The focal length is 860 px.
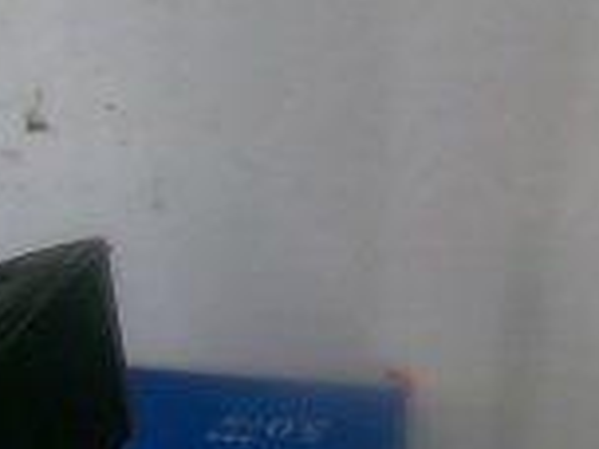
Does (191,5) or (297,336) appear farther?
(297,336)

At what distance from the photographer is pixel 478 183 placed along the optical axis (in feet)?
0.81

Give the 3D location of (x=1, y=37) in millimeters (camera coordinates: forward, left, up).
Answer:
(270, 85, 54)

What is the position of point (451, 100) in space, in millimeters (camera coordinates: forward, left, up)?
(241, -43, 35)

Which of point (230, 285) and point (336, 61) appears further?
point (230, 285)

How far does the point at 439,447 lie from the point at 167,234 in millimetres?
111

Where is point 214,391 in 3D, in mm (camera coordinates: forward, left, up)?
(278, 25, -53)

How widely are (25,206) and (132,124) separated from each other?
0.05 meters

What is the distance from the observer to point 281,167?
0.26 meters

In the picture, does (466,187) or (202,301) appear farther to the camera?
(202,301)

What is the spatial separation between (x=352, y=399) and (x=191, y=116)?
0.10 m

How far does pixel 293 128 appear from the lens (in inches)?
10.06

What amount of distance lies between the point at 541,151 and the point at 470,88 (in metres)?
0.03

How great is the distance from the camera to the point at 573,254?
0.25 metres

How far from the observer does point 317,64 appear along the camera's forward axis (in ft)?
0.81

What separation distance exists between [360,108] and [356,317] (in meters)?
0.07

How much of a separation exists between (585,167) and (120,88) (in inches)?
5.43

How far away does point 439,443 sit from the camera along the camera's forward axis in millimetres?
278

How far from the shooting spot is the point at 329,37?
24.4cm

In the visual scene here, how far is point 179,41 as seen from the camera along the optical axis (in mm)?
256

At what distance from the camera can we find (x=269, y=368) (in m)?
0.28
